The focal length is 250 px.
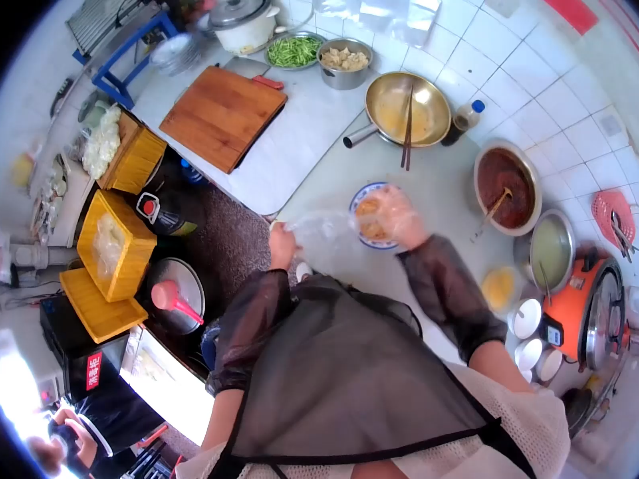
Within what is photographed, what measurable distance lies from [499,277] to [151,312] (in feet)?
5.46

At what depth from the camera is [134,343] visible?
87.1 cm

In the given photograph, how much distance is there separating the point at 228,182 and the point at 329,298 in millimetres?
445

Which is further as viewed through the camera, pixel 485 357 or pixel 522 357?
pixel 522 357

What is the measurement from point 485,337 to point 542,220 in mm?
489

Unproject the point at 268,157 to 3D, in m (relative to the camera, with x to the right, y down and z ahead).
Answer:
(-0.146, -0.232, 0.656)

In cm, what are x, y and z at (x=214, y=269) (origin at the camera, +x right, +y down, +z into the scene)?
(-65.5, 18.1, 142.4)

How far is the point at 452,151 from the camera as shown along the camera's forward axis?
0.63 m

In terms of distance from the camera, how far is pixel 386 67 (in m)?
0.60

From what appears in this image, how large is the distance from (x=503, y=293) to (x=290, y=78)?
3.173 feet

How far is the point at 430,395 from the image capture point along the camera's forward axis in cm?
18.8

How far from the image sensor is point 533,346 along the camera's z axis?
1.752 feet

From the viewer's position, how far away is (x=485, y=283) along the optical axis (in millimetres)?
610

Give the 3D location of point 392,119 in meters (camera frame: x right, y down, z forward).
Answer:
(0.199, -0.342, 0.615)

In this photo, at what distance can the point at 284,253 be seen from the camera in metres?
0.50

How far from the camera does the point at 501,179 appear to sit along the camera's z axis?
1.754 feet

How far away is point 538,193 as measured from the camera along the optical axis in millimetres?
490

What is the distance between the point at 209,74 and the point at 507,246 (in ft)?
3.73

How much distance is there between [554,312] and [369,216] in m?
0.69
